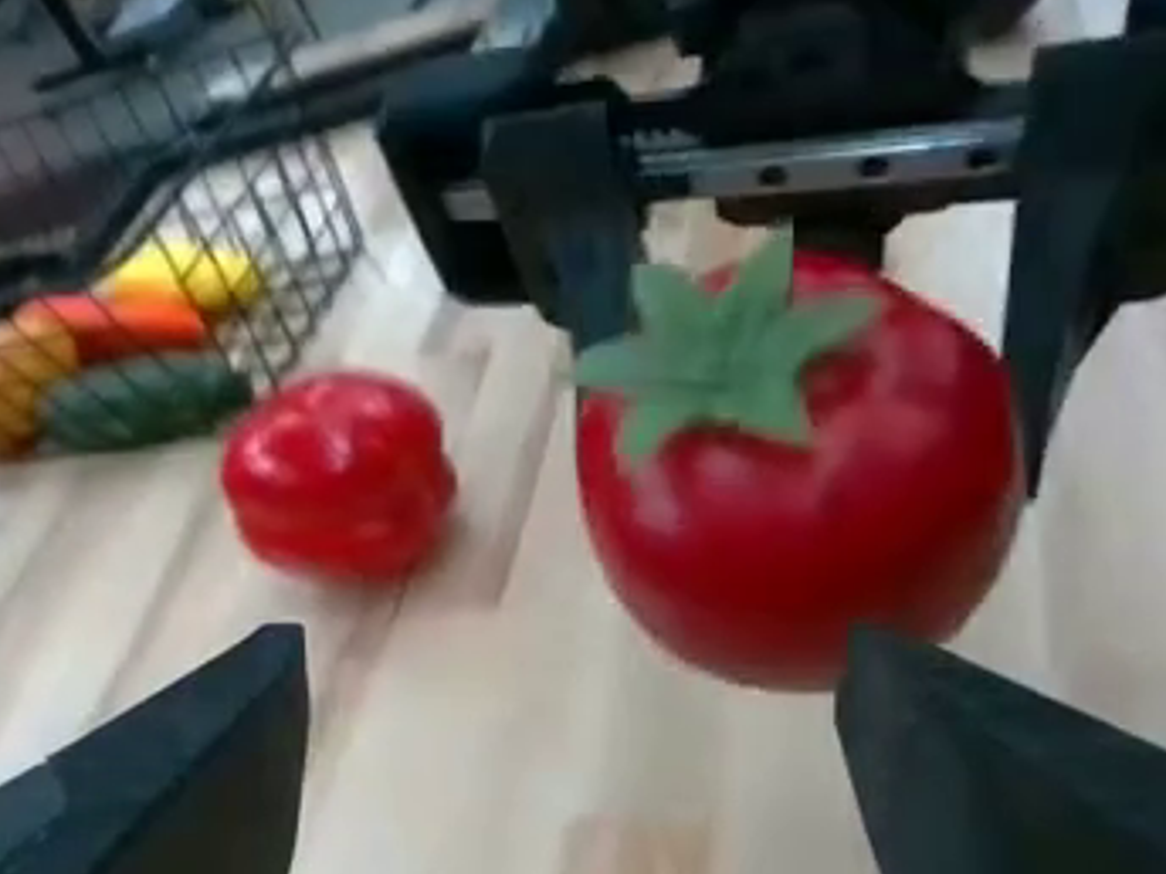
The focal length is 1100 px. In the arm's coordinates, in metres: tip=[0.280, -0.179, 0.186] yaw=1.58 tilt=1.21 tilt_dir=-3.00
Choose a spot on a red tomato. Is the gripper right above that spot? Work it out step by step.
Red tomato: pixel (337, 472)
Where the gripper would land: below the picture
Gap right in the picture: about -0.117 m
Gap up in the picture: about 0.226 m
Picture right, in the arm's axes = (cos(yaw), sin(yaw)) = (cos(1.58), sin(1.58)) = (-0.009, 1.000)
Picture up, in the arm's axes = (-sin(yaw), cos(yaw)) = (-1.000, -0.009)
Move = gap right * picture right + gap up * picture up = -0.117 * (-0.009, 1.000) + 0.226 * (-1.000, -0.009) = (-0.225, -0.119) m
Target = tip + move = (0.280, -0.179) + (-0.225, -0.119) = (0.055, -0.298) m
Distance to move = sqrt((-0.225)^2 + (-0.119)^2) = 0.255 m
Lined up (within 0.02 m)? 0.255 >= 0.02, so no
